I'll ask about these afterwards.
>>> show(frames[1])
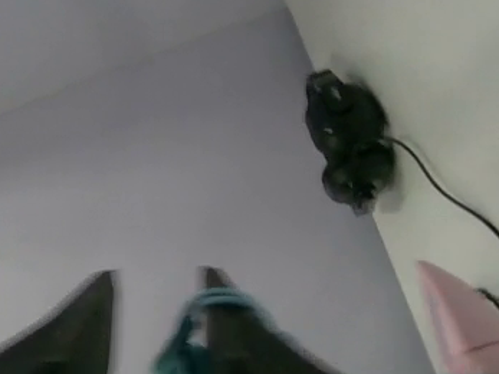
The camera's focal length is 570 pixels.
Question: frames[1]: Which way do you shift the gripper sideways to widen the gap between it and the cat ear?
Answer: left

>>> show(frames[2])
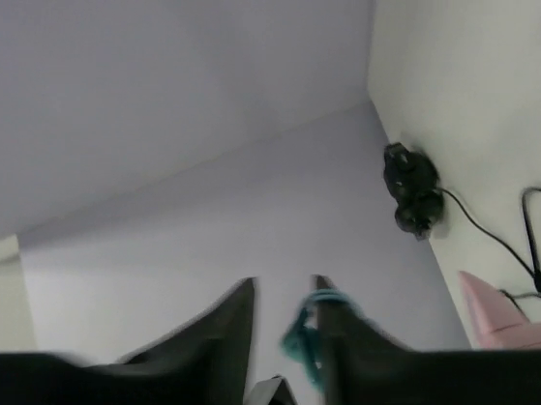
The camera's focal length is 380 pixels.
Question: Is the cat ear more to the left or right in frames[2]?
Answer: right

